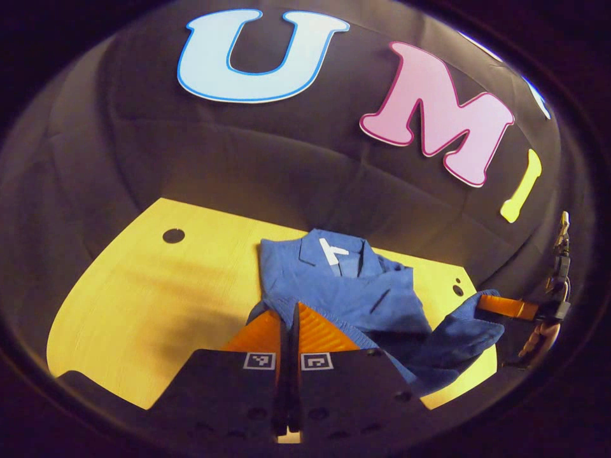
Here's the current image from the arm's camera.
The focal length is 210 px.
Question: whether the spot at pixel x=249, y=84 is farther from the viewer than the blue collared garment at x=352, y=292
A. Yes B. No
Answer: B

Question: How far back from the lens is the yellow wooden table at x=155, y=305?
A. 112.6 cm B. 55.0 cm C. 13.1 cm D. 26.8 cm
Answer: D

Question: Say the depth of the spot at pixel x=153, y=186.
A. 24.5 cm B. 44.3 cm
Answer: B

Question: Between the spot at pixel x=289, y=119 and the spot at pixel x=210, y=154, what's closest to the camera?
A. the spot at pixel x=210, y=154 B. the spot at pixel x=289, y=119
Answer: B

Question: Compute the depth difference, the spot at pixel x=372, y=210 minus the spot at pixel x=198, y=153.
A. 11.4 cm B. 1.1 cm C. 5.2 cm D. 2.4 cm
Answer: A

